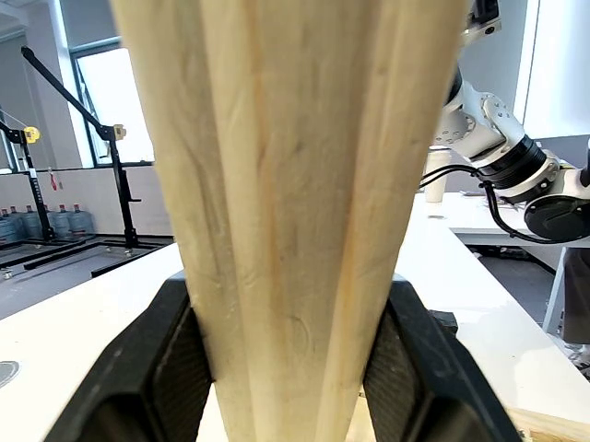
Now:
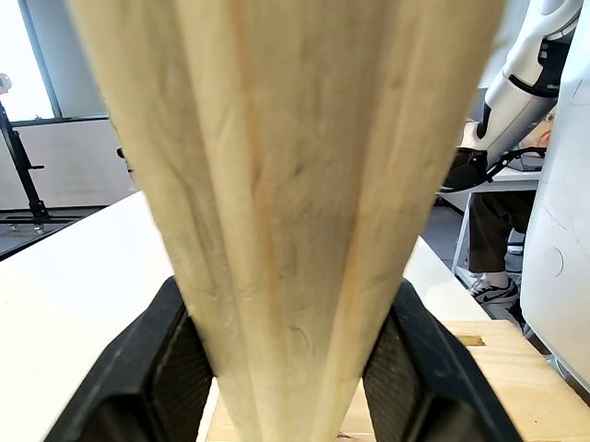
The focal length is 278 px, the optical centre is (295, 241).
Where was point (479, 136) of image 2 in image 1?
[584, 184]
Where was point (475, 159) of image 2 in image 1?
[579, 209]
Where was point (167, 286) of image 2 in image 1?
on the gripper
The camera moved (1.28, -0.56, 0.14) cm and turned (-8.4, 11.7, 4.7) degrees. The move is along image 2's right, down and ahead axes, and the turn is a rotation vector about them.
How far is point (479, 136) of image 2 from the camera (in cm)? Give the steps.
Same point in image 1: (584, 184)
Lens distortion: small
Without the rotation = (584, 184) rotated by (8.4, -11.7, -4.7) degrees = (488, 134)
Disparity in x = 488 - 479 = 9 px, too small to triangulate
Estimated depth ≈ 40.4 cm
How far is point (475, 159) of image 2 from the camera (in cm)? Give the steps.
Same point in image 1: (579, 209)
Lens distortion: small
Without the rotation = (579, 209) rotated by (8.4, -11.7, -4.7) degrees = (484, 157)
Disparity in x = 484 - 475 = 9 px, too small to triangulate
Estimated depth ≈ 41.2 cm
